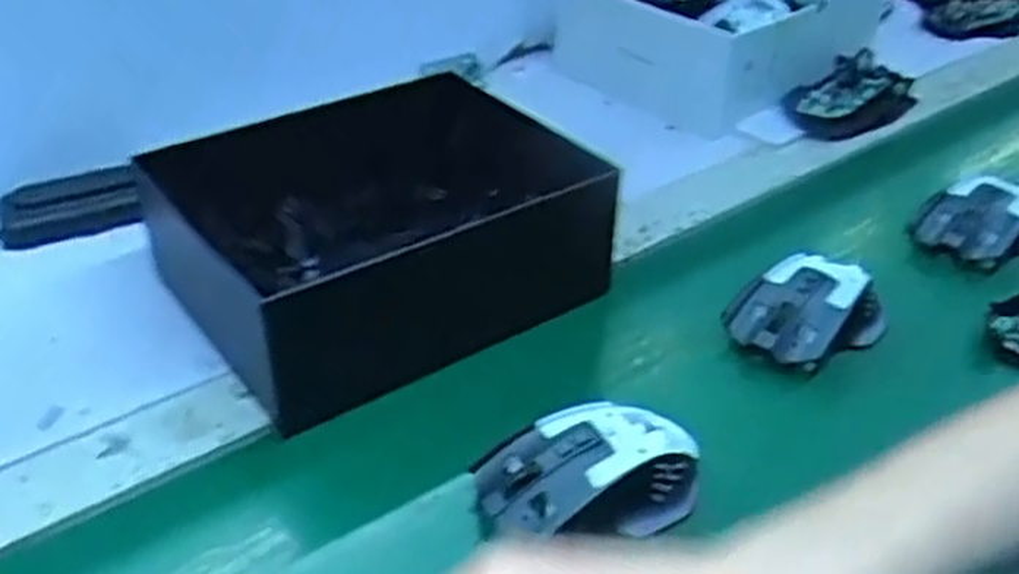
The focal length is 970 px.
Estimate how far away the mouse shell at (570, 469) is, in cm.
46.6
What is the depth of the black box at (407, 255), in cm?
58.0
